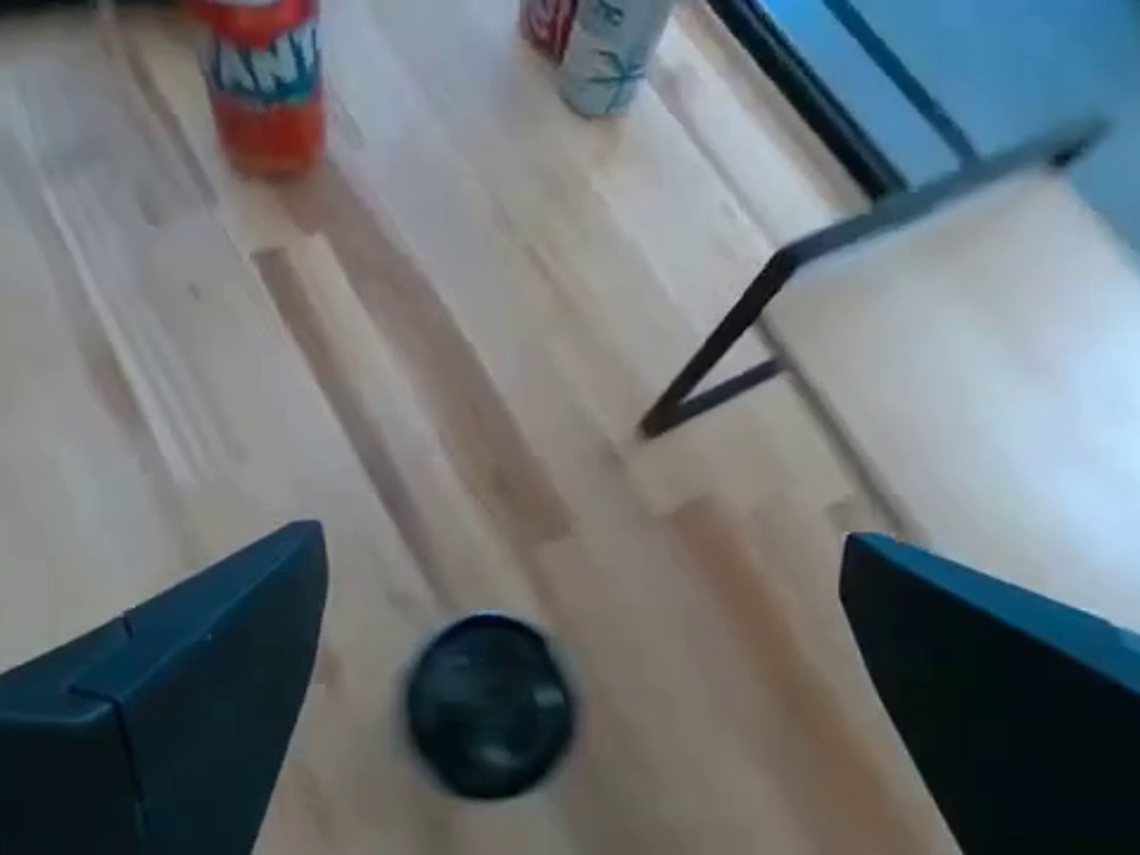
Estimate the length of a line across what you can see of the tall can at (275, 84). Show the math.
Physical size ~ 5.8 cm
Opposite edges: (211, 89), (322, 82)
Size in pixels = sqrt((322 - 211)**2 + (89 - 82)**2) = 111 px
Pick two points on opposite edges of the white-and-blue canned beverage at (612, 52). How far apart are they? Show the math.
Physical size ~ 5.4 cm
Opposite edges: (568, 40), (648, 63)
Size in pixels = sqrt((648 - 568)**2 + (63 - 40)**2) = 83 px
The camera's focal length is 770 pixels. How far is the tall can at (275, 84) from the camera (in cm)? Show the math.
Depth = focal length * physical size / size in pixels = 770 * 5.8 / 111 = 40.2 cm
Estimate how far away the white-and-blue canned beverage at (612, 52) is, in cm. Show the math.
Depth = focal length * physical size / size in pixels = 770 * 5.4 / 83 = 50.1 cm
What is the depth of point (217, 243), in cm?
44.8
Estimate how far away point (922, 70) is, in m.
1.939
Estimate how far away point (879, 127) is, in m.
1.840
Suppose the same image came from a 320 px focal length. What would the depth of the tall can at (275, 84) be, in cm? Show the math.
Depth = focal length * physical size / size in pixels = 320 * 5.8 / 111 = 16.7 cm
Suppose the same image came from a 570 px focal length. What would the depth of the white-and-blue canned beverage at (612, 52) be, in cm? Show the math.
Depth = focal length * physical size / size in pixels = 570 * 5.4 / 83 = 37.1 cm
